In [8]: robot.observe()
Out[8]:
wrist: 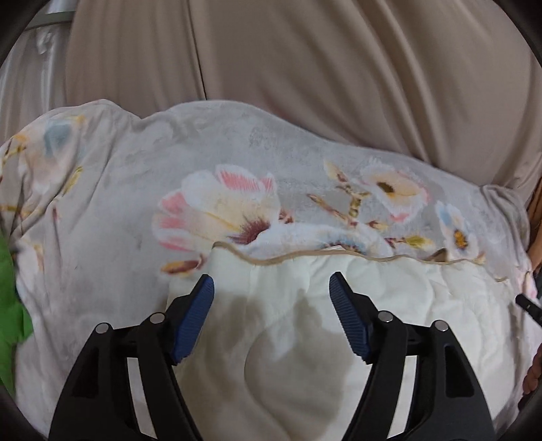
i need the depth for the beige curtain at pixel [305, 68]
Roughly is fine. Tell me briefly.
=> About 315mm from the camera.
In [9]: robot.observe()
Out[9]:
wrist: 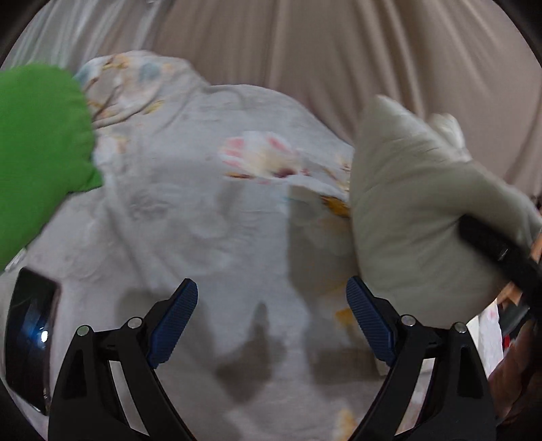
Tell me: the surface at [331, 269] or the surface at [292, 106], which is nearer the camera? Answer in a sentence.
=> That's the surface at [331, 269].
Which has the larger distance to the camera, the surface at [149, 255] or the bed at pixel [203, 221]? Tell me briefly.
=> The bed at pixel [203, 221].
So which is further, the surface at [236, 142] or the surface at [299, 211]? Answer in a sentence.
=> I think the surface at [236, 142].
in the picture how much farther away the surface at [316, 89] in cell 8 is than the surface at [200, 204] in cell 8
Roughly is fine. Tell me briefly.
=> Something like 81mm.
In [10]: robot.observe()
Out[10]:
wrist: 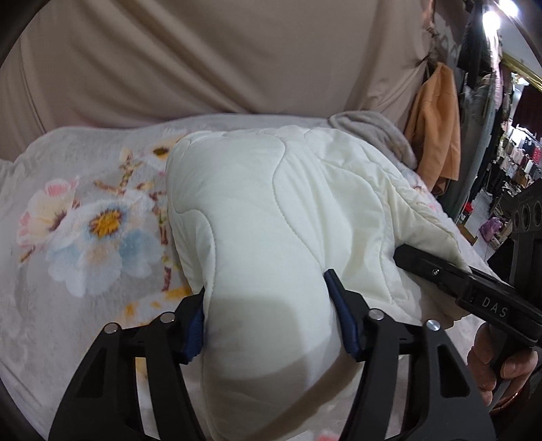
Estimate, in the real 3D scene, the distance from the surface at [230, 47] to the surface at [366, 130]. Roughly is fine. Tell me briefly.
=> Straight line: 460mm.
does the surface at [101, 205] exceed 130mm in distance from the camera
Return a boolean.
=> true
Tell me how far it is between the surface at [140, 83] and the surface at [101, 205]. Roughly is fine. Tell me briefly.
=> Around 291mm, point to point.
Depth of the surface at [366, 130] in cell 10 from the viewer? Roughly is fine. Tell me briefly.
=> 562mm or so.
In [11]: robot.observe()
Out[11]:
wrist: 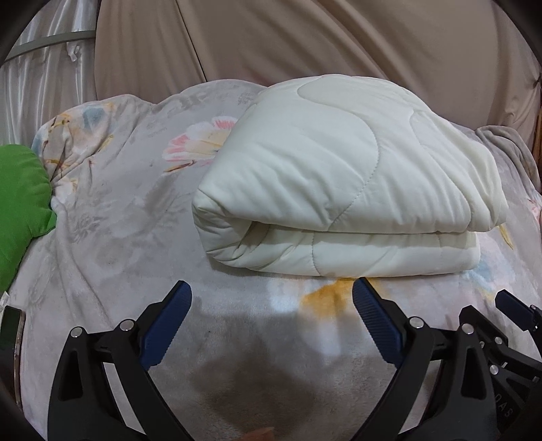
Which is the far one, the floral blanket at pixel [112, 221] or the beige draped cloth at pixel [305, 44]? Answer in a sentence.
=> The beige draped cloth lies farther out.
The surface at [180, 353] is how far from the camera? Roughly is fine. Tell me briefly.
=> 101mm from the camera.
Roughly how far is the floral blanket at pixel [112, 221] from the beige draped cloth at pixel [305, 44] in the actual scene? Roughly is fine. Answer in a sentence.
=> The distance is about 527mm.
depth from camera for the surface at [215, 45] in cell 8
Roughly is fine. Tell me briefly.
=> 284mm.
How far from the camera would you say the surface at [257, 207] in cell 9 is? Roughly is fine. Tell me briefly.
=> Somewhere near 304mm.
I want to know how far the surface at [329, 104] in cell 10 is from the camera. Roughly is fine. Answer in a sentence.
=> It's 589mm away.
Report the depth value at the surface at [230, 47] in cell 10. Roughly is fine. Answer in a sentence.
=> The surface at [230, 47] in cell 10 sits about 343mm away.
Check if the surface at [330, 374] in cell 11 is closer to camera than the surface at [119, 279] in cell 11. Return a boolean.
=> true
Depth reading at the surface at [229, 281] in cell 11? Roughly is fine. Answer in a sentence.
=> It's 145mm away.
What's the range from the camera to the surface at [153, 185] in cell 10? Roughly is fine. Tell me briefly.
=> 319mm, roughly.
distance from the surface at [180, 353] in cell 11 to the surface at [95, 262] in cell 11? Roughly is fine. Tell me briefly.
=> Straight line: 132mm.
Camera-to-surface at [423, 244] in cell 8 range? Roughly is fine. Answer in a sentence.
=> That's 283mm.
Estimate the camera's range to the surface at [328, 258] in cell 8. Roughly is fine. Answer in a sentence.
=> The surface at [328, 258] in cell 8 sits about 195mm away.
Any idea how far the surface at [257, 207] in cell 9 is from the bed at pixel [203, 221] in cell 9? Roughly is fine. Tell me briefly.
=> Estimated: 86mm.
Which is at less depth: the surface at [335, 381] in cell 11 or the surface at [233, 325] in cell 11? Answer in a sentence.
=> Pretty sure it's the surface at [335, 381] in cell 11.
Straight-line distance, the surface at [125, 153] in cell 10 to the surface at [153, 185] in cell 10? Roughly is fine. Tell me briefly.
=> Roughly 150mm in a straight line.
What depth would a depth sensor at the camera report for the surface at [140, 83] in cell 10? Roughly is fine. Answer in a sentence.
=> Its depth is about 327mm.
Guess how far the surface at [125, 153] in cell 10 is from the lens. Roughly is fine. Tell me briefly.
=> Roughly 362mm.
